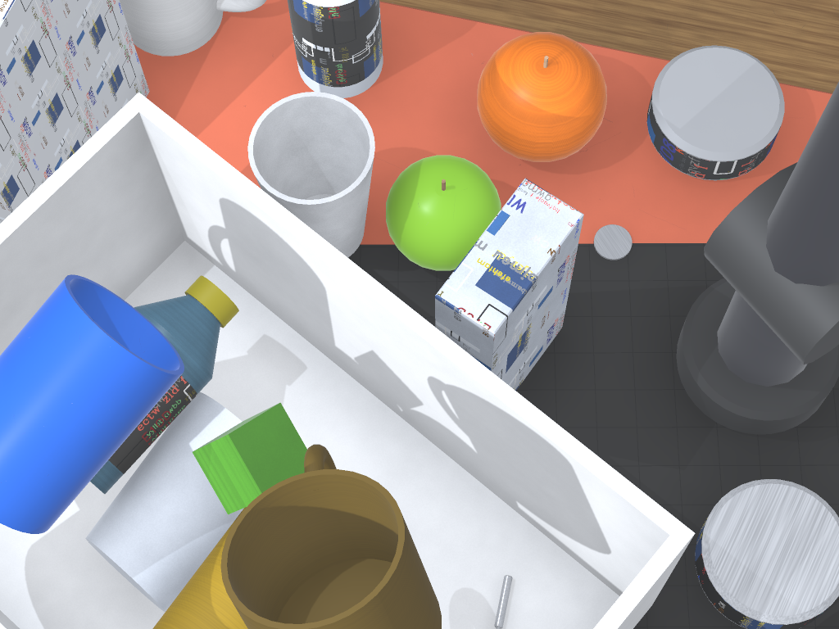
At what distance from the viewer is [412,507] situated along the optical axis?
0.952 m

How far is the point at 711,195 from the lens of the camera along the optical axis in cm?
103.2

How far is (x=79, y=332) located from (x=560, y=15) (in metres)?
0.729

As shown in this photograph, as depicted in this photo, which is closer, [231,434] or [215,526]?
[231,434]

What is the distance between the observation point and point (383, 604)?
717 millimetres

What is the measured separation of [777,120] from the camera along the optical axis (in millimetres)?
1013

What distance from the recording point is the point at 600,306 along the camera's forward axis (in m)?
1.003

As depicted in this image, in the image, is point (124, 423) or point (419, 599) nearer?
point (419, 599)

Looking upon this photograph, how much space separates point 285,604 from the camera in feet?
2.651

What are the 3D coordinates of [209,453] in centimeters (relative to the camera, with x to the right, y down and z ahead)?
(-11.1, 7.4, 84.2)

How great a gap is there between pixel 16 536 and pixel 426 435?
0.827 feet

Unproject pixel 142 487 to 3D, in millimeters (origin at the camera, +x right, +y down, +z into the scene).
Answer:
(-154, 96, 882)

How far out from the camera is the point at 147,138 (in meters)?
0.893

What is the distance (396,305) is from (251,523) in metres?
0.138

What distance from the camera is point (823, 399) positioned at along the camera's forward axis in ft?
3.101

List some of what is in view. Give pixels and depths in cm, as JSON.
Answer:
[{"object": "cup", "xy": [316, 164], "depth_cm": 99.9}, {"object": "coin", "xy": [613, 242], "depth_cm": 101.7}]

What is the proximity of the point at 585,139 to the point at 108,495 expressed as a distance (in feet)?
1.208

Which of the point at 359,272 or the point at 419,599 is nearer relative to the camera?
the point at 419,599
